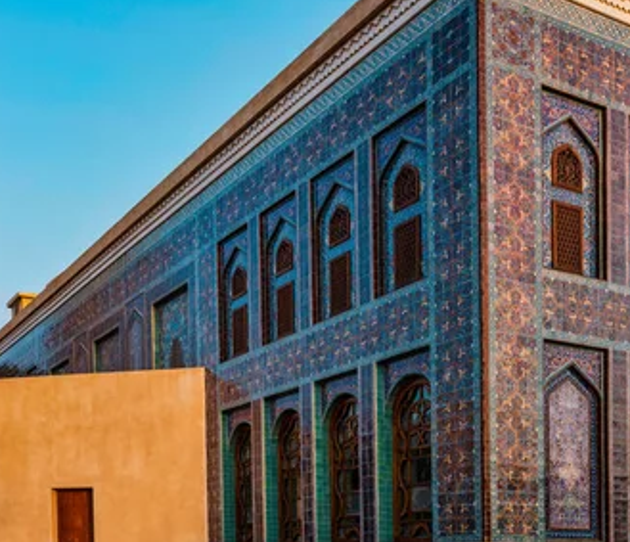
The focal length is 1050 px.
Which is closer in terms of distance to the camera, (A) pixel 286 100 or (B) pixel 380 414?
(B) pixel 380 414

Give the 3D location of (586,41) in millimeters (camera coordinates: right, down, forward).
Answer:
(3450, -2925, 13425)

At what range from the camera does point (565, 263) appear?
42.9 ft

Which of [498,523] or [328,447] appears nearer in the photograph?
[498,523]

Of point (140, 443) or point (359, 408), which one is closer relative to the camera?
point (359, 408)

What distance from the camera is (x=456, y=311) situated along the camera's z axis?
12.5 meters

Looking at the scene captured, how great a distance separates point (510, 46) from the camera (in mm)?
12578

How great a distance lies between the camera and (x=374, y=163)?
1447cm

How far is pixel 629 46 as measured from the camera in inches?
547

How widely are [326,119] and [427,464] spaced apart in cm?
546

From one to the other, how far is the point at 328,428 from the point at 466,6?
21.3 ft

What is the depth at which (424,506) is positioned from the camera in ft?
43.2

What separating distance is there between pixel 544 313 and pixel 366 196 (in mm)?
3217

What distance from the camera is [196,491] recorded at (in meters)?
18.7

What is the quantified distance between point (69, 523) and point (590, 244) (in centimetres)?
1085

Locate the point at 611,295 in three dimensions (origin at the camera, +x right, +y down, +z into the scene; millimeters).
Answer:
(3707, 306, 13357)

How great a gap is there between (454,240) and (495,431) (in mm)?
2299

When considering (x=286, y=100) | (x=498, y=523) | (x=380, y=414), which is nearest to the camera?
(x=498, y=523)

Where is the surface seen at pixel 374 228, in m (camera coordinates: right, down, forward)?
(0.81, -0.58, 14.40)

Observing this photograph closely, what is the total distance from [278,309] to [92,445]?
14.9 ft

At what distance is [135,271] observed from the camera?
2330cm

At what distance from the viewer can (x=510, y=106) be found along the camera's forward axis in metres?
12.5

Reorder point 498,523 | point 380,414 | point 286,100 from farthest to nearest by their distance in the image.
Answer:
point 286,100 > point 380,414 > point 498,523
